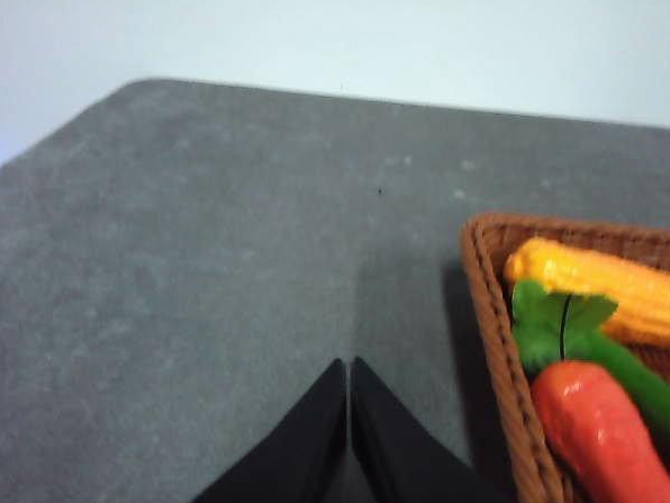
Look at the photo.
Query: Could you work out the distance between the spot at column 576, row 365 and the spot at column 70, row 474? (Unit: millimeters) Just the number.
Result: 239
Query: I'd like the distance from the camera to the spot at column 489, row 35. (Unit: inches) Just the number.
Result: 26
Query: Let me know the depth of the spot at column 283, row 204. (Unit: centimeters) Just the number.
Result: 46
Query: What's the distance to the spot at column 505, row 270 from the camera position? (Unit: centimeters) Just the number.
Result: 31
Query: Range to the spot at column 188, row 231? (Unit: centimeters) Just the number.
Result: 41
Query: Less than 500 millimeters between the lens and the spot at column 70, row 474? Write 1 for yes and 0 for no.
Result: 1
